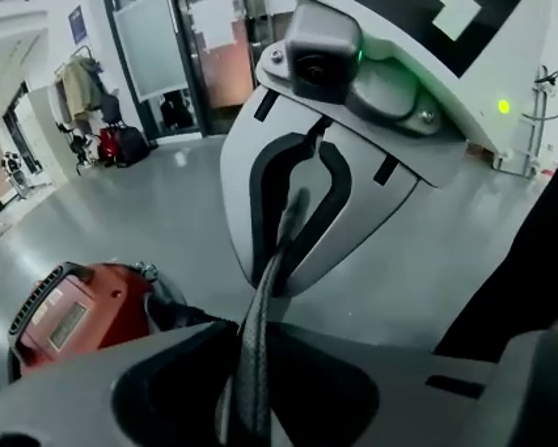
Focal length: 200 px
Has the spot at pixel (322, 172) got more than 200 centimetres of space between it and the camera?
Nope
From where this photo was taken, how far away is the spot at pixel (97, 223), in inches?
The depth is 43.0 inches.
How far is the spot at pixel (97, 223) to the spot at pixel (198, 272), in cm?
Around 107.2 centimetres.
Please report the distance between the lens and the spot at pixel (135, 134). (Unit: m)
It's 1.916 metres away.
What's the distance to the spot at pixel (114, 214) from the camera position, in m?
About 1.166 metres from the camera.
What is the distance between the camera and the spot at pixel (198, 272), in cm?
About 77.7 centimetres.
